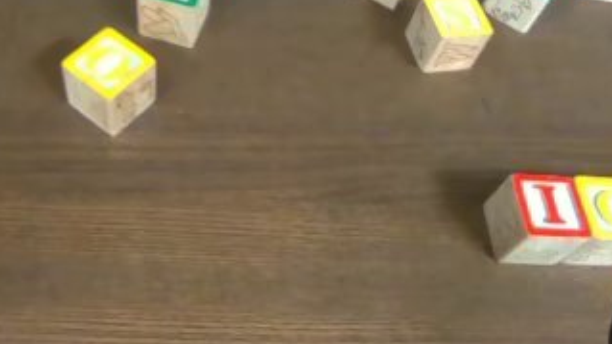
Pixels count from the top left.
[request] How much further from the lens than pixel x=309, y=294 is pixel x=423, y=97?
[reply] ~6.5 cm
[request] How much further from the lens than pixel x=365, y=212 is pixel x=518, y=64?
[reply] ~6.9 cm
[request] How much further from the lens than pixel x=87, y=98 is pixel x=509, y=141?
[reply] ~5.7 cm
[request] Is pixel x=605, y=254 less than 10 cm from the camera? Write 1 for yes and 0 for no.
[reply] 0
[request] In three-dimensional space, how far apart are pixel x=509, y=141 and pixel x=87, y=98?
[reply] ~21.1 cm
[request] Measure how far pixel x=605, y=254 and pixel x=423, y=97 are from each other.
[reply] ~11.2 cm
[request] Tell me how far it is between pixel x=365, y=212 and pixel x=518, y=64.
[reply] ~14.1 cm
